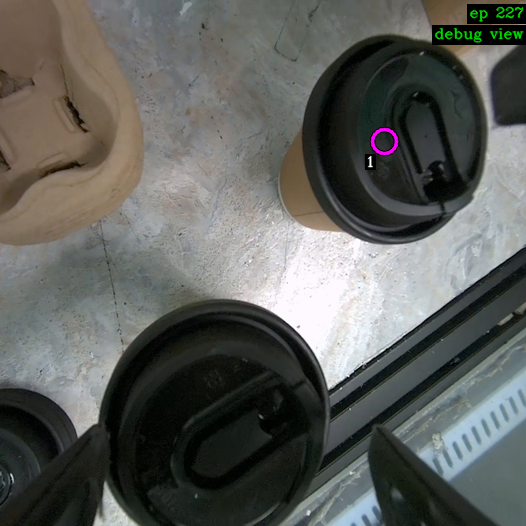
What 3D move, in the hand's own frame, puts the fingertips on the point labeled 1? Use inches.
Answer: right: 2.4 inches / up: 3.1 inches / forward: 2.7 inches
